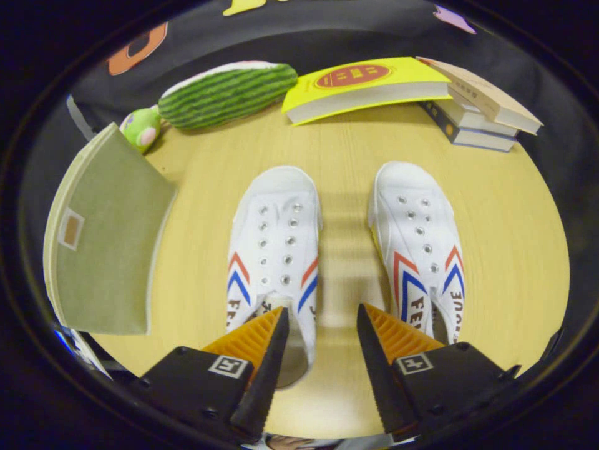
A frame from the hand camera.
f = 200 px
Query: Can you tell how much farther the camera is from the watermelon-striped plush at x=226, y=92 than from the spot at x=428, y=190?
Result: 83 mm
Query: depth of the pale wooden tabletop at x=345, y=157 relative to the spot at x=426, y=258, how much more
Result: 110 mm
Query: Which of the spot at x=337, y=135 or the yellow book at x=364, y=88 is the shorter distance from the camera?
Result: the yellow book at x=364, y=88
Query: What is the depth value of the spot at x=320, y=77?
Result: 271 mm
